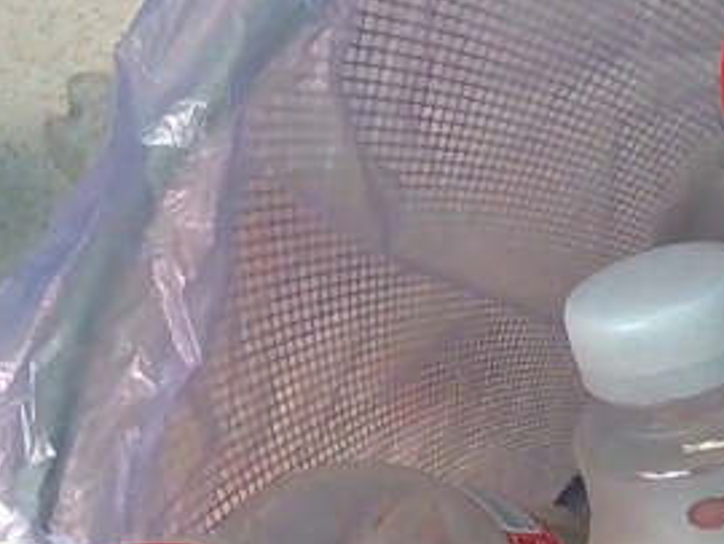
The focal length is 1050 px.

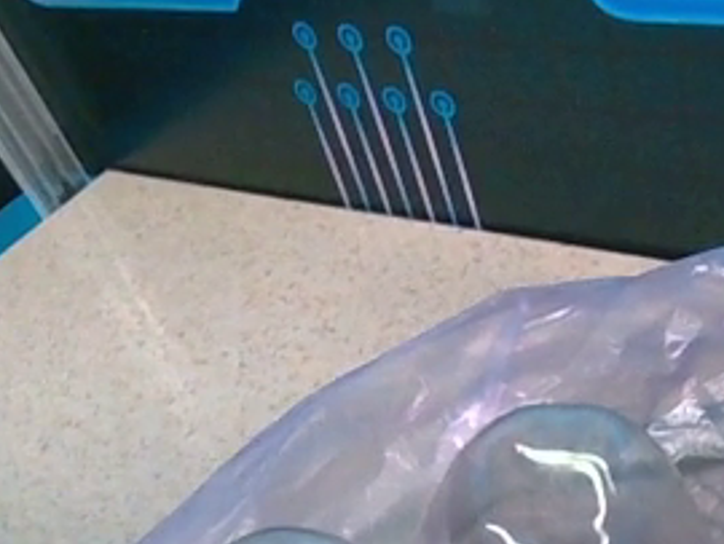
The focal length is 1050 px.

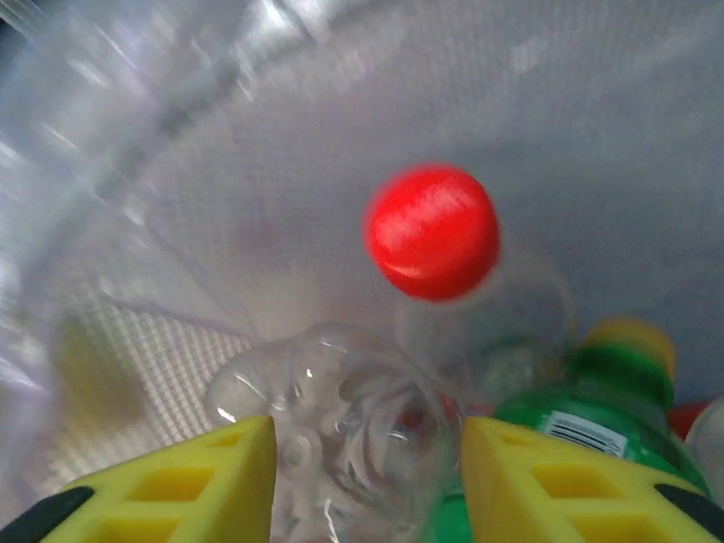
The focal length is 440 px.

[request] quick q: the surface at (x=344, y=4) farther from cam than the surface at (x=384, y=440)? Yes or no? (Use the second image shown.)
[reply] yes
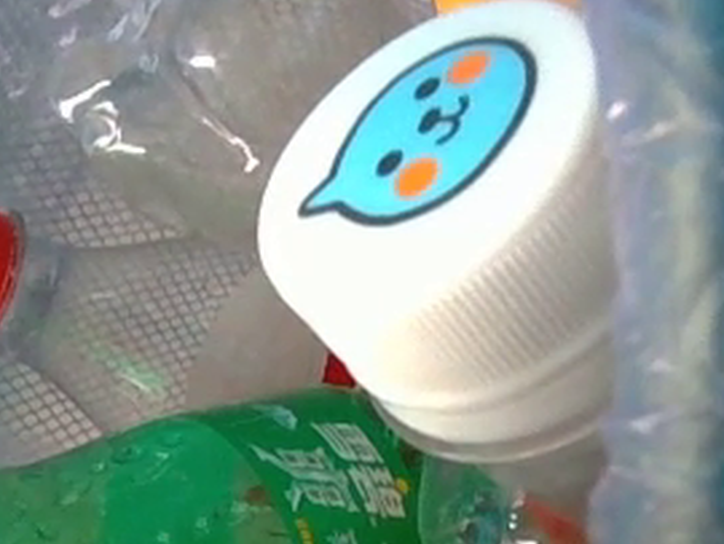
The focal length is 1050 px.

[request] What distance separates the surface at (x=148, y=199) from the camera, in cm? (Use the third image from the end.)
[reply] 85.1 cm
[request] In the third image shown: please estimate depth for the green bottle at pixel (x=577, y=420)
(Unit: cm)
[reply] 11.3 cm
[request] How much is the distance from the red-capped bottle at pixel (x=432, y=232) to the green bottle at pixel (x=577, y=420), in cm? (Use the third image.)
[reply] 6.5 cm
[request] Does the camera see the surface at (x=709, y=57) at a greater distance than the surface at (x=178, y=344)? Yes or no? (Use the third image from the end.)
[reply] no
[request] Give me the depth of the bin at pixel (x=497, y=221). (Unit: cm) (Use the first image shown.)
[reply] 25.8 cm
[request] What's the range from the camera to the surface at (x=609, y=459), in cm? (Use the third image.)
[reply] 7.0 cm
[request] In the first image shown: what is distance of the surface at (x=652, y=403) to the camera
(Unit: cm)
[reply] 20.7 cm
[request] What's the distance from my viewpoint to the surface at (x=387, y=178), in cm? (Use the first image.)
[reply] 22.8 cm
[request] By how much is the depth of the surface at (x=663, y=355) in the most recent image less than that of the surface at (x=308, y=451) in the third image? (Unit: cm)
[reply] 3.0 cm
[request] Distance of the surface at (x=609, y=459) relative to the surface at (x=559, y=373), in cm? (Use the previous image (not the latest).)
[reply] 7.0 cm
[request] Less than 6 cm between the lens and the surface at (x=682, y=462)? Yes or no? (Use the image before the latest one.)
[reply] no
